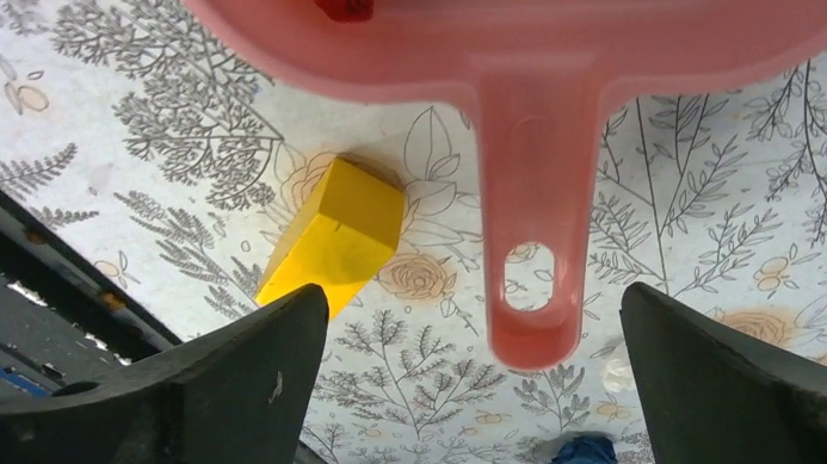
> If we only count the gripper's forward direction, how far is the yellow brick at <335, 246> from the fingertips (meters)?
0.009 meters
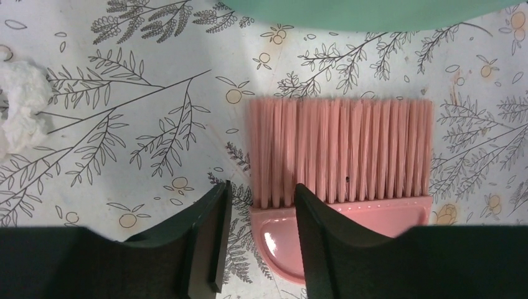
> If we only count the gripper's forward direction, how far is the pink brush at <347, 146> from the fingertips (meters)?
0.024 meters
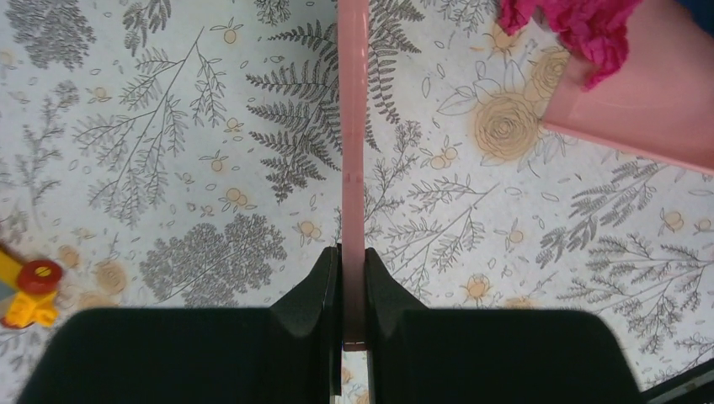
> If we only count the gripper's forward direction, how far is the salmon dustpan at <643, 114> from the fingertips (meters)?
0.104 meters
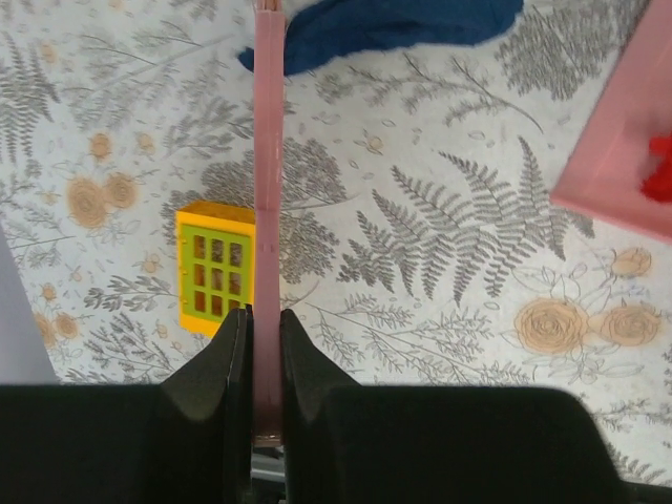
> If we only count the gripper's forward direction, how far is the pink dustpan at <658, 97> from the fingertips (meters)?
0.125 meters
